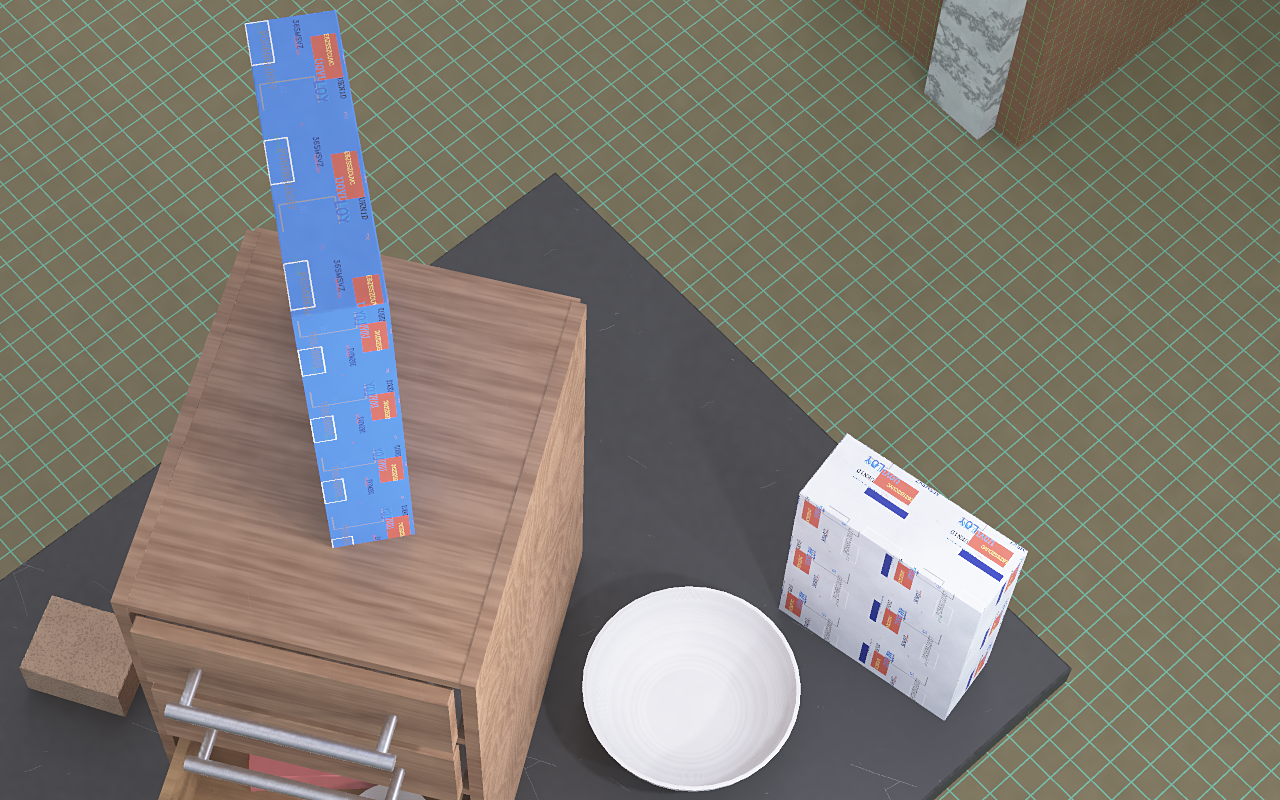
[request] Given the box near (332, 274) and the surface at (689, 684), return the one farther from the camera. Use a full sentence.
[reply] Checking the box near (332, 274) against the surface at (689, 684), the farther from the camera turns out to be the surface at (689, 684).
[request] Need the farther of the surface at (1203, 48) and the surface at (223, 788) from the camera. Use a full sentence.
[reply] Depth comparison of the surface at (1203, 48) and the surface at (223, 788): the farther is the surface at (1203, 48).
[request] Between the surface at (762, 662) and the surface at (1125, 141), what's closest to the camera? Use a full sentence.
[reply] Between the surface at (762, 662) and the surface at (1125, 141), the one that comes first in depth is the surface at (762, 662).
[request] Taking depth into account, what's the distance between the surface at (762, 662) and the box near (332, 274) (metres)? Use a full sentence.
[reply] distance from the surface at (762, 662) to the box near (332, 274) is roughly 0.7 metres
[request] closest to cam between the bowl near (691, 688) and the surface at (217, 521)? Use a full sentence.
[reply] Between the bowl near (691, 688) and the surface at (217, 521), the lens is nearest to the surface at (217, 521).
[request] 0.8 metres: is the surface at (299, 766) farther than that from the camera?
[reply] yep
